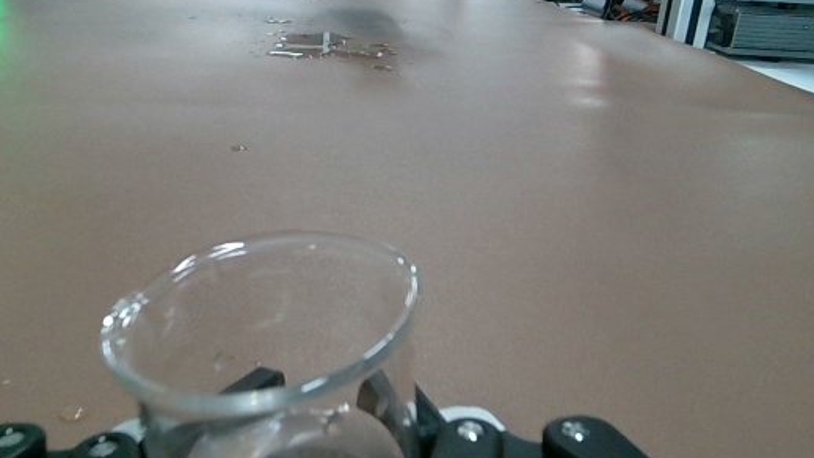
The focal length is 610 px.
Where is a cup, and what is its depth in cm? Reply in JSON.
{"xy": [309, 450], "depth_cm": 10.8}
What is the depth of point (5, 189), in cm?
27.9
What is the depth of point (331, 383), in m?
0.115
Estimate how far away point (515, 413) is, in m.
0.161
